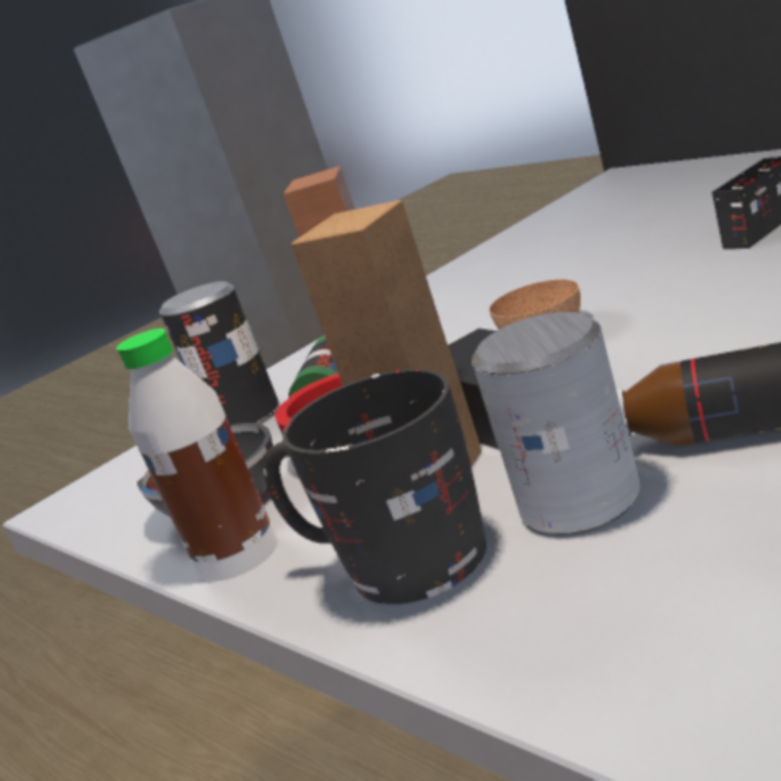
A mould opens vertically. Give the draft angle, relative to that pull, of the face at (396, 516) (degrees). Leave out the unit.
4
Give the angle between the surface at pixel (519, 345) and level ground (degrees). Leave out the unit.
0
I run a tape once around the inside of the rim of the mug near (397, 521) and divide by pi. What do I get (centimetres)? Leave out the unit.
9.1
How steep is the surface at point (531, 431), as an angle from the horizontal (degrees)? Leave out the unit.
90
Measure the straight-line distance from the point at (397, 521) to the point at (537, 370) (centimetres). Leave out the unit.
10.8
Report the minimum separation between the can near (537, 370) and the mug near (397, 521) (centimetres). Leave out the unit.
1.6
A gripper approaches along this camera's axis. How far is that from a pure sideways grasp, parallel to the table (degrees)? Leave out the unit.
20
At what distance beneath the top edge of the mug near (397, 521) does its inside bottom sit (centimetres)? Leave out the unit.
9.6
